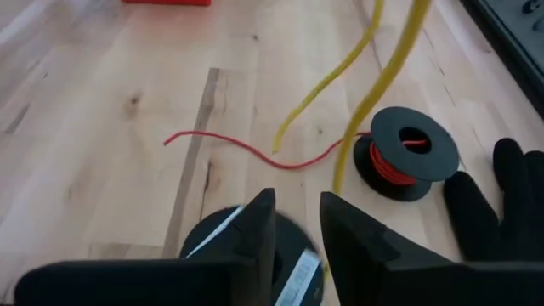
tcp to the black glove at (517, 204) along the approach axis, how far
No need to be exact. roughly 0.09 metres
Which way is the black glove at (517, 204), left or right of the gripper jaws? right
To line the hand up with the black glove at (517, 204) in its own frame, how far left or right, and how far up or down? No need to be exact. right 0.18 metres, down 0.05 metres
